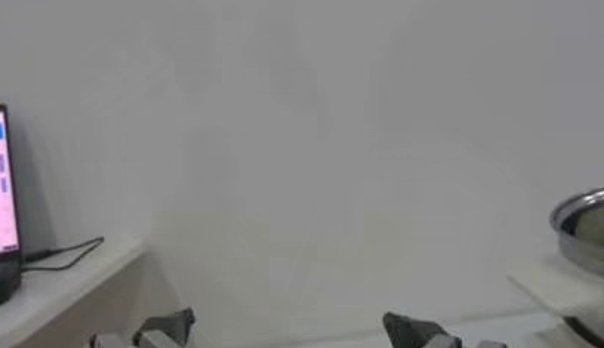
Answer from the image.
**What is the distance between the camera and the point at (572, 171), in centimeters? Roughly is fine.**
It's 68 cm away.

**How much is the distance from the point at (320, 196) to the point at (184, 55), in centimeters? Roughly is fine.**
Roughly 29 cm.

**Please tell me the depth of the point at (136, 316) as seen from the camera. Answer in centimeters. Roughly is fine.**
Around 76 cm.

**Can you tell how far the point at (185, 27) is from the camera, in centimeters? Roughly is fine.**
71 cm from the camera.

